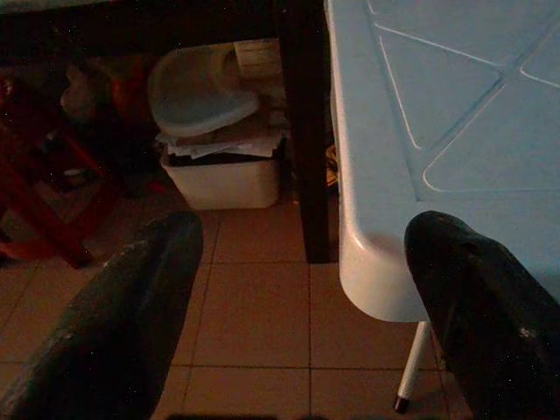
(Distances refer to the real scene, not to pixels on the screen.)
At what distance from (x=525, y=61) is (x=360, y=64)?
0.091 meters

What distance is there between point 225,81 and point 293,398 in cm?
78.7

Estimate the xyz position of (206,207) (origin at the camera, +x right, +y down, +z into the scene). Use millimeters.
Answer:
(-217, -11, 1004)

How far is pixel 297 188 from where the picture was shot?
705 millimetres

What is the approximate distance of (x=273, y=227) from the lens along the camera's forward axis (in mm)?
953

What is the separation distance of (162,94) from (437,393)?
0.956m

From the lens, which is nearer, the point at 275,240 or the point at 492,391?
the point at 492,391

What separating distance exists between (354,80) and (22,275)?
1094 mm

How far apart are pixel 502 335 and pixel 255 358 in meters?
0.789

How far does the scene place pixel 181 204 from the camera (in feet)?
3.450

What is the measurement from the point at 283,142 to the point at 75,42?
0.495m

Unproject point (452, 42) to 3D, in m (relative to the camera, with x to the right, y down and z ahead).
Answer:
(0.105, -0.105, 0.219)

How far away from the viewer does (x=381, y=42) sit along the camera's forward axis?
0.230 metres

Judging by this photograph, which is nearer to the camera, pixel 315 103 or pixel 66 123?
pixel 315 103

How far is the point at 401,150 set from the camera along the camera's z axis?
0.530ft

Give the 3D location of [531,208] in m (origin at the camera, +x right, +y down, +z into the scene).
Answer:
(0.094, -0.001, 0.134)

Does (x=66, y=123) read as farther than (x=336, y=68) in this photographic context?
Yes

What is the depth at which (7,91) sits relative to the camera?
81.7cm

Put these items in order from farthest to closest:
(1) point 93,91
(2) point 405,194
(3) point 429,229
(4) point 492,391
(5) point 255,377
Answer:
(1) point 93,91
(5) point 255,377
(2) point 405,194
(3) point 429,229
(4) point 492,391

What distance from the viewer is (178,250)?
8.0 cm

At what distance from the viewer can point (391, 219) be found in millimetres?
136

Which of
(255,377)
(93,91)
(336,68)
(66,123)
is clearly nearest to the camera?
(336,68)

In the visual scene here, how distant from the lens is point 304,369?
759mm
